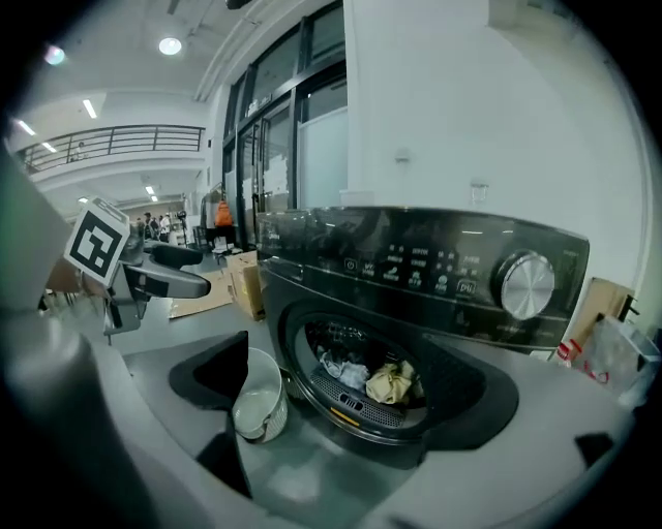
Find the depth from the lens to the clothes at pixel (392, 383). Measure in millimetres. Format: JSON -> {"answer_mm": 375}
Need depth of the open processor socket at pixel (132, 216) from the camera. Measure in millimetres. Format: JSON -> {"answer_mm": null}
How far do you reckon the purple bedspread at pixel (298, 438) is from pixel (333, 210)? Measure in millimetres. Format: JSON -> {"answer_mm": null}
